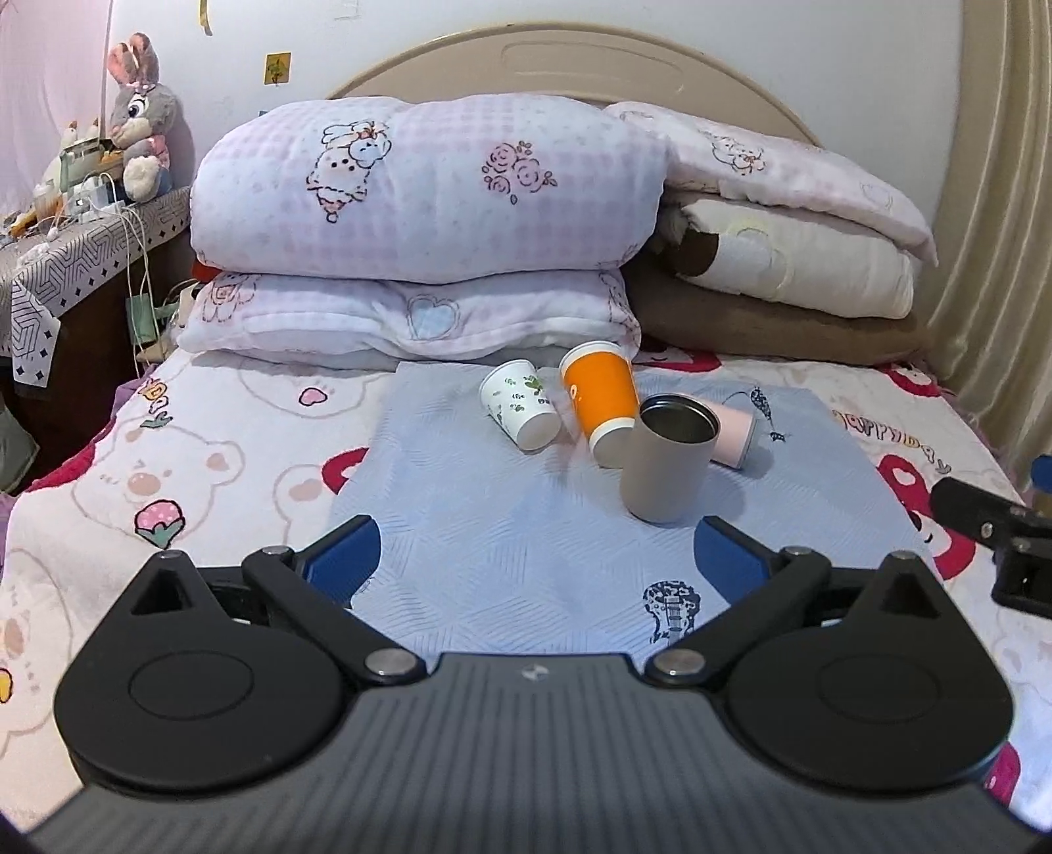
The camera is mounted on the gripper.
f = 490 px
[request] Would a coin placed midway between the plush rabbit and the orange cup at (597, 372) be on the right of the orange cup at (597, 372) in the photo?
[reply] no
[request] From the camera's view, which side of the orange cup at (597, 372) should I push, left or right, to slide it toward the plush rabbit?
[reply] right
[request] If someone wrongly assumed the grey metal cup at (681, 422) and the plush rabbit were equally far from the camera, would they overestimate or underestimate how big the plush rabbit is compared with the grey metal cup at (681, 422)?
[reply] underestimate
